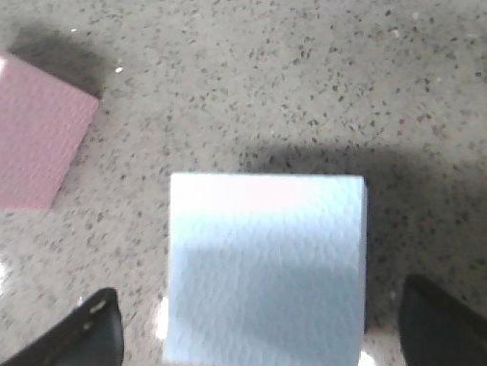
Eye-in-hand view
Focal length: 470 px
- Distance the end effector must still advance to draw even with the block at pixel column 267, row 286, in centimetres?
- 2.1cm
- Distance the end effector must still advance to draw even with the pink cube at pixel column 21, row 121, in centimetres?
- 8.5cm
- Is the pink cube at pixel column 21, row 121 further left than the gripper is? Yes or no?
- yes
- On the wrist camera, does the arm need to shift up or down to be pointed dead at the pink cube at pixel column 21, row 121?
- up
